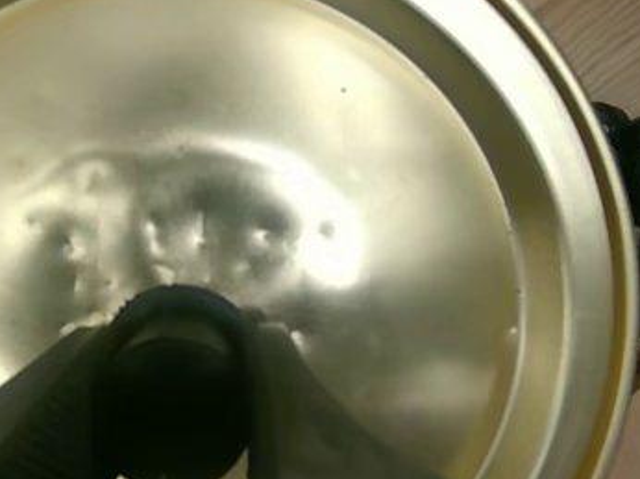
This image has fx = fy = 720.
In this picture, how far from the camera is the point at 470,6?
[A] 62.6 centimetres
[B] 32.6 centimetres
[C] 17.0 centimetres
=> C
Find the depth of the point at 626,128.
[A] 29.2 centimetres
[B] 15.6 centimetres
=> A
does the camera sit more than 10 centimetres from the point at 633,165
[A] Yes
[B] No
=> A
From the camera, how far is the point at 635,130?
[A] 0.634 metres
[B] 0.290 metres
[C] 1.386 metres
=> B
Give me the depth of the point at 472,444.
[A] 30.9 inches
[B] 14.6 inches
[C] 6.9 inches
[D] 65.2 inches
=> C
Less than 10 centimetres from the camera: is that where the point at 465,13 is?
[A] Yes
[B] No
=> B
